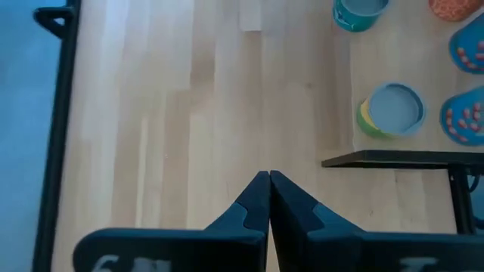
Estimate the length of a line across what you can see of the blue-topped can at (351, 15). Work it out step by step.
Real size ~ 5.7 cm
Edge pixels: (333, 15), (379, 15)
Size in pixels = 379 - 333 = 46 px
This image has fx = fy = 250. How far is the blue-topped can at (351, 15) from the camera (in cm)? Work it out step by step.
Distance from the camera = focal length * real size / size in pixels = 250 * 5.7 / 46 = 31.0 cm
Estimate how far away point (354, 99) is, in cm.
31.8
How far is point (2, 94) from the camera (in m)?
1.383
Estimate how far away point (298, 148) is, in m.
0.457
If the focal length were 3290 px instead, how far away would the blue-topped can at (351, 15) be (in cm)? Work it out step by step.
Distance from the camera = focal length * real size / size in pixels = 3290 * 5.7 / 46 = 407.7 cm
